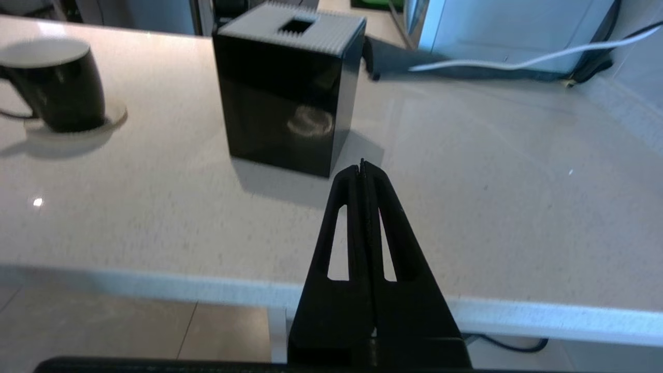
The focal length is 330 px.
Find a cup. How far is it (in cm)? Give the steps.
Location: (57, 85)
Endpoints: (45, 37), (58, 132)
Apparent size = √((58 - 45)² + (132 - 37)²) = 96 px
Actual size ≈ 11.6 cm
Depth = focal length · actual size / apparent size = 330 · 11.6 / 96 = 39.9 cm
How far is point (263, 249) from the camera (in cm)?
30.9
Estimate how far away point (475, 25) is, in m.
0.647
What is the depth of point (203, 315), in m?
1.105
